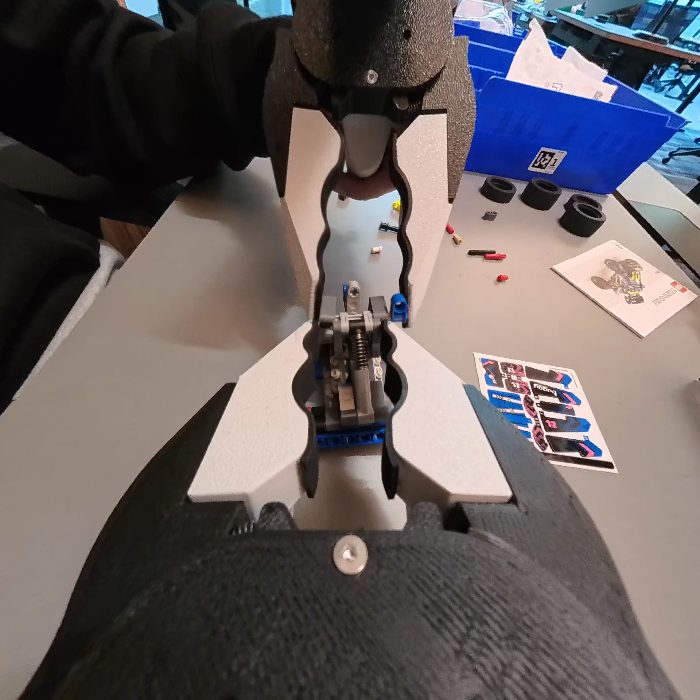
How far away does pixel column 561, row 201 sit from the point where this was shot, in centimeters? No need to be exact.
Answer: approximately 42 centimeters
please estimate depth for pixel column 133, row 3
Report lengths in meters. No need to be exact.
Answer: approximately 2.74 meters
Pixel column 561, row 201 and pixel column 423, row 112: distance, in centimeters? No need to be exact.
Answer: approximately 40 centimeters
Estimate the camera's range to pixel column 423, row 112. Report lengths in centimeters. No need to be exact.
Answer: approximately 14 centimeters
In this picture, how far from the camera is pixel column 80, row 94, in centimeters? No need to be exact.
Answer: approximately 23 centimeters
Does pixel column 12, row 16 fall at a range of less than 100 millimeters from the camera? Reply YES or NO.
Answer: NO
